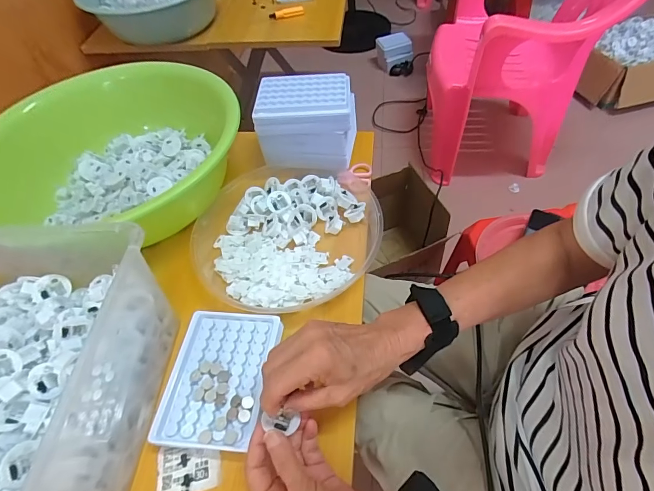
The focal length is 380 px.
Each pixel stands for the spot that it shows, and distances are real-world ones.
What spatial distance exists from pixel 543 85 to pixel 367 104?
0.744 metres

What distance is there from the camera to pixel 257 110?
50.0cm

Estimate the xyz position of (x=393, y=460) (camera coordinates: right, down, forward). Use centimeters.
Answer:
(7.0, 22.4, 38.6)

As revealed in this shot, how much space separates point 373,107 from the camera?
5.203 ft

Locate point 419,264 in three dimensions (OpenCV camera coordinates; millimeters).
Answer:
(239, 49, 945)

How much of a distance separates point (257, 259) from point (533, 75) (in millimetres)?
927

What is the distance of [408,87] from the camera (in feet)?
5.211

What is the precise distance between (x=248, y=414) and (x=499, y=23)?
89.7 cm

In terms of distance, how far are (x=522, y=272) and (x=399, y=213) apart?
75.3cm

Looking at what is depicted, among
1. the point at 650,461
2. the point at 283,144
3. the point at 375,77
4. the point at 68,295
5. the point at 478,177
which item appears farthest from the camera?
the point at 375,77

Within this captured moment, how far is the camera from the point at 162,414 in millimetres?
373

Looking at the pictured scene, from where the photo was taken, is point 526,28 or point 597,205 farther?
point 526,28

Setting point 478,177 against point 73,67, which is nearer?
point 73,67

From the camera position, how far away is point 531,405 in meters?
0.316

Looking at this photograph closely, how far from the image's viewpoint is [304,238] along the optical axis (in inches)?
19.13

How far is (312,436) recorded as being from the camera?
0.342 meters

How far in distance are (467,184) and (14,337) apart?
1.156m

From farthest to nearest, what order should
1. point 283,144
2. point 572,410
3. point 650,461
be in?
point 283,144 > point 572,410 > point 650,461

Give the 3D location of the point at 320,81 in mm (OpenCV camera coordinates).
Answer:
(-7, -231, 531)

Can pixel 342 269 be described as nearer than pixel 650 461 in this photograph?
No

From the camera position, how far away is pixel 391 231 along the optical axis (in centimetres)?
109.4

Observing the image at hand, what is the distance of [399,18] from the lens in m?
1.814

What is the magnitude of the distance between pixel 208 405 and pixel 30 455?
0.452 ft
